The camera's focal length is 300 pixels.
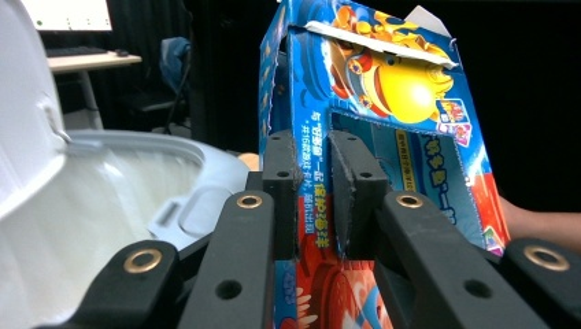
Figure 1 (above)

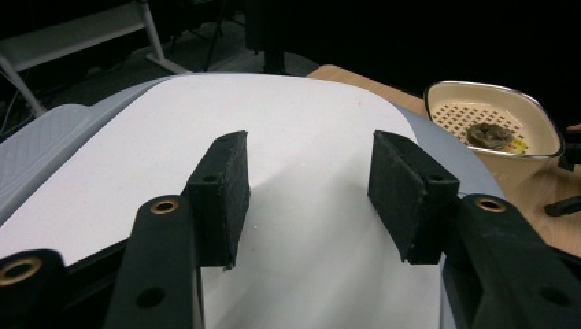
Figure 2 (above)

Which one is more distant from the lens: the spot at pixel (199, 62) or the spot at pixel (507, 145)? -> The spot at pixel (199, 62)
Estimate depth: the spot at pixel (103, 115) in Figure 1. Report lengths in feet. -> 6.7 feet
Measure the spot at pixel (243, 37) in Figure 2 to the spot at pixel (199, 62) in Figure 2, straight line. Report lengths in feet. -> 1.5 feet
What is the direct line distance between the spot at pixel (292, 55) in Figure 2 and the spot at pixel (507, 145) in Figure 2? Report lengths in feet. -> 5.3 feet
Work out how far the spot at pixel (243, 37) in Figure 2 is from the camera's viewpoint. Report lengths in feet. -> 7.4 feet
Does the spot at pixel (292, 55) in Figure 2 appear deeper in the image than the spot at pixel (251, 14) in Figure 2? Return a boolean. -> True
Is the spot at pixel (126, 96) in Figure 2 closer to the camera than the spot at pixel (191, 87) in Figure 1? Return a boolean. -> True
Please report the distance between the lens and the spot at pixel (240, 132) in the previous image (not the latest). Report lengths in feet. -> 5.7 feet
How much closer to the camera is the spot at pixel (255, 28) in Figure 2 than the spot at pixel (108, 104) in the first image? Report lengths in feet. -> 1.6 feet
